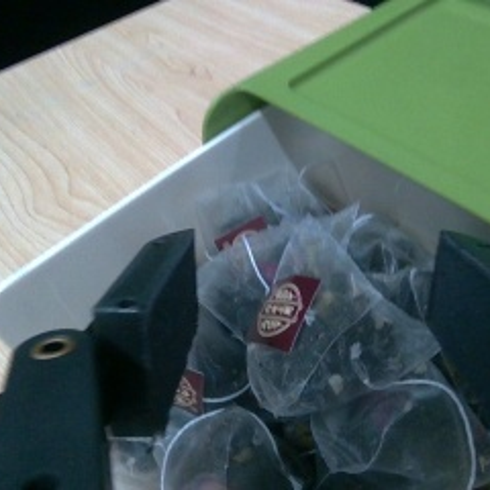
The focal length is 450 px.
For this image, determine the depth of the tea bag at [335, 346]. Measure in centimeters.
11.6 centimeters
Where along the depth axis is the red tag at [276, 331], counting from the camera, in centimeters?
11.6 centimeters
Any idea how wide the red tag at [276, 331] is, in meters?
0.011 meters
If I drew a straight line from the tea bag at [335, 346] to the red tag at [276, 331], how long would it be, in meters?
0.016 meters
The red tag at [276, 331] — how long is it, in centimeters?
2.0 centimeters
